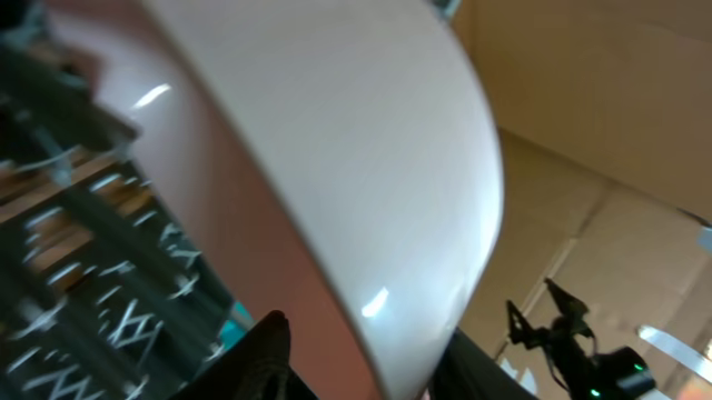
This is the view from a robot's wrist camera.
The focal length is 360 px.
[request] Please report the distance between the lens and pixel (144, 219).
[reply] roughly 21 centimetres
[request] Figure out the depth difference between pixel (575, 33) and the closer pixel (104, 208)
[reply] roughly 38 centimetres
[request] Tell me if pixel (654, 237) is nearer to the camera than 70 centimetres. Return a boolean.
[reply] false
[request] Tell me the distance from the viewpoint to pixel (606, 306).
[reply] roughly 106 centimetres
[request] what depth is pixel (549, 178) at
[reply] roughly 111 centimetres
[request] Is pixel (535, 303) less than 45 centimetres from the camera? Return a boolean.
[reply] false
[request] Distance from pixel (144, 219) to pixel (535, 303)?
[reply] roughly 117 centimetres
[request] How distant is pixel (606, 306) from pixel (549, 178)?
[reply] roughly 41 centimetres
